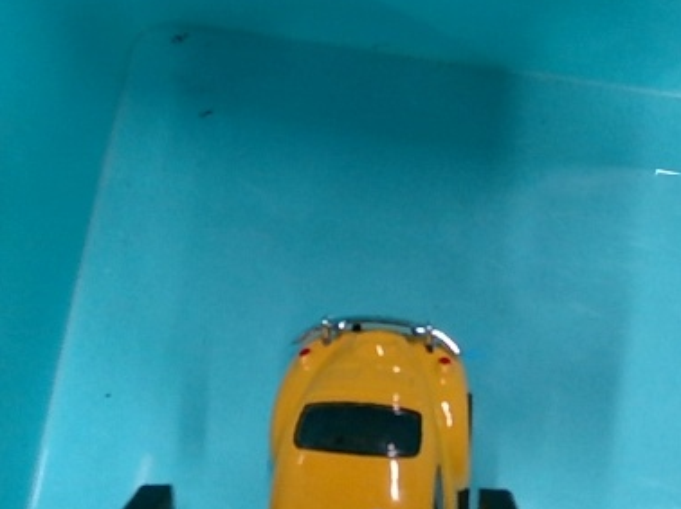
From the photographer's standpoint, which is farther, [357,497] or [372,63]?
[372,63]

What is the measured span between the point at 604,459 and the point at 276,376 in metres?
0.08

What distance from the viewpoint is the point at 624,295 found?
165 millimetres

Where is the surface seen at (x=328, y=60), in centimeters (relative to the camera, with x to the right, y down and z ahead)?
(-0.3, -5.2, 18.6)

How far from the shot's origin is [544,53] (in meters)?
0.17

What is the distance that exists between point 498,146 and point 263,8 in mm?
69

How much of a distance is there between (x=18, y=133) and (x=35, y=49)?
0.02 m

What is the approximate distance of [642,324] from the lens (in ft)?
0.54

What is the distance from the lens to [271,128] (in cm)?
18.7

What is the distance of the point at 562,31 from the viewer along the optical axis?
0.518ft

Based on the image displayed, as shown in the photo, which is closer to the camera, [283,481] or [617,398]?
[283,481]

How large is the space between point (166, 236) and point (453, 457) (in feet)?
0.31

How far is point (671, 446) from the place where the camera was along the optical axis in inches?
6.29

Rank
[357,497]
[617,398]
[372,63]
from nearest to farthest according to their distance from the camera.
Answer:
1. [357,497]
2. [617,398]
3. [372,63]

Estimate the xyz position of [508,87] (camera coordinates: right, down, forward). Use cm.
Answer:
(4.3, -4.3, 17.6)

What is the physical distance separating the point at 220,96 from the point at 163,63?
19 mm

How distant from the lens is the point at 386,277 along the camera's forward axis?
0.581 feet

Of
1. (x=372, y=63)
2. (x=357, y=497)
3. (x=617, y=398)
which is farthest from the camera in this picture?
(x=372, y=63)

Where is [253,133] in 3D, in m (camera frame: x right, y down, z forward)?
(-0.023, -0.032, 0.188)

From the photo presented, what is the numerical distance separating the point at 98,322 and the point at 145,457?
0.04m

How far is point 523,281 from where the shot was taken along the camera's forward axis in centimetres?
17.0

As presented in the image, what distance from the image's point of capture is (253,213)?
7.30 inches

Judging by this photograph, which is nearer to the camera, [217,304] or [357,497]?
[357,497]
